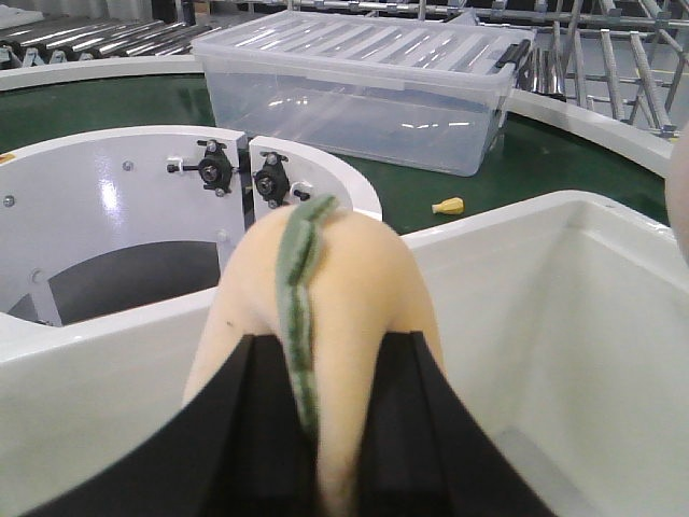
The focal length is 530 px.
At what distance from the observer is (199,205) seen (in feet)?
3.343

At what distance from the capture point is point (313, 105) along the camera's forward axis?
0.946 m

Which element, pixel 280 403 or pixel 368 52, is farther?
pixel 368 52

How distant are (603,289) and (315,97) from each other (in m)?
0.674

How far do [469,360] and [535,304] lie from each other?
0.062 metres

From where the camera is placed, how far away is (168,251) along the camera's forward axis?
104.6cm

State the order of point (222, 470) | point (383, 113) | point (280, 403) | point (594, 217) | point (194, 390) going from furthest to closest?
point (383, 113) → point (594, 217) → point (194, 390) → point (280, 403) → point (222, 470)

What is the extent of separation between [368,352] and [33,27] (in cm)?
245.4

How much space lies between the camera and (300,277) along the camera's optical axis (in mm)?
106

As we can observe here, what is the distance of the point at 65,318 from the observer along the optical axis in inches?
35.52

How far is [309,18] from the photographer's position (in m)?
1.194

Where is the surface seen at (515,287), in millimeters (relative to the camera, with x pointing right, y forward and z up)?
(127, 366, -36)

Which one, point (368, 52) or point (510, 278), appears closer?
point (510, 278)

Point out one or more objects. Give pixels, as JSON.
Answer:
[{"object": "clear lidded bin", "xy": [356, 96]}]

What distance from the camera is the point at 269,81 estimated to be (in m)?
0.957

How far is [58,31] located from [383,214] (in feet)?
5.930

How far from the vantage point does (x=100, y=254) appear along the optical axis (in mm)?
1015

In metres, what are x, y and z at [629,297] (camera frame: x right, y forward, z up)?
(0.191, 0.340, -0.040)
